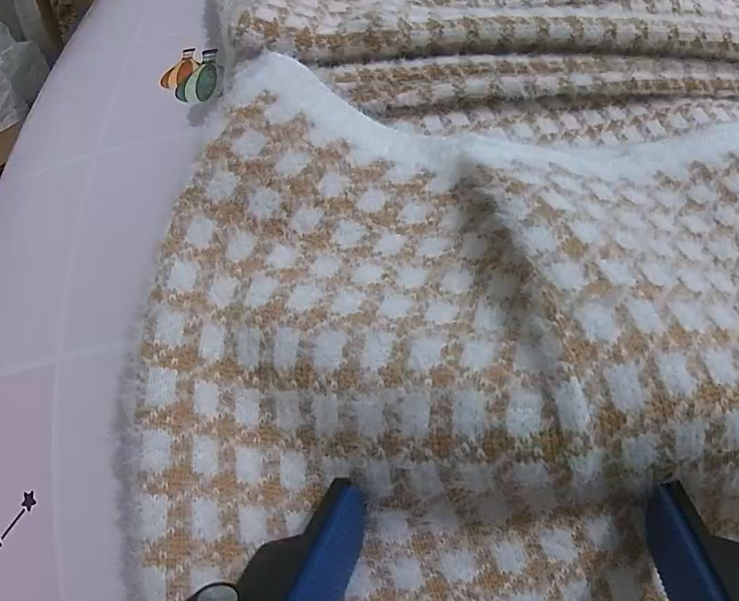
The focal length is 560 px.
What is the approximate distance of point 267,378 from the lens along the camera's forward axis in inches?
4.76

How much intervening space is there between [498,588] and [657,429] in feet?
0.148

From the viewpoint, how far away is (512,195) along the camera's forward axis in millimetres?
133

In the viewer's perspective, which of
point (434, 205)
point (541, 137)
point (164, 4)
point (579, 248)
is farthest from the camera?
point (164, 4)

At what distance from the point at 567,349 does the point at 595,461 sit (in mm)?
22

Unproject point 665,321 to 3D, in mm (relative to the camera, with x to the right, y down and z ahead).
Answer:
(59, 3, 100)

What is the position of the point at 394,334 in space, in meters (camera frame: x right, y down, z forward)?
(0.005, 0.007, 0.116)

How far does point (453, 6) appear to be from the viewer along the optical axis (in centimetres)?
20.8

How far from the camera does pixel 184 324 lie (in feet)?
0.415

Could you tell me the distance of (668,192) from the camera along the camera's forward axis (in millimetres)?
141

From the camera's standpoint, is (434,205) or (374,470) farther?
(434,205)

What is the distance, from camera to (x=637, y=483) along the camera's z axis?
0.309 feet

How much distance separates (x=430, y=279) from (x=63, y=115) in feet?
0.741

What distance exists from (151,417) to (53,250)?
11.4cm

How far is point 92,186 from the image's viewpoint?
206 mm

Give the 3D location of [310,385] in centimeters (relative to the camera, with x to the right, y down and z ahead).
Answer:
(-1.3, 1.7, 11.6)

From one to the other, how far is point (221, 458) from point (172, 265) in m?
0.049

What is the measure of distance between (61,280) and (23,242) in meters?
0.037

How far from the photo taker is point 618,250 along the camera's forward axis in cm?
11.6

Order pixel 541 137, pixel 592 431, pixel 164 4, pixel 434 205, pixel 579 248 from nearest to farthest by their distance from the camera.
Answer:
pixel 592 431
pixel 579 248
pixel 434 205
pixel 541 137
pixel 164 4

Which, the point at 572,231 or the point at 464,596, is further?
the point at 572,231

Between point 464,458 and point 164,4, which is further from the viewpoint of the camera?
point 164,4

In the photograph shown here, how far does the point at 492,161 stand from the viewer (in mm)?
146
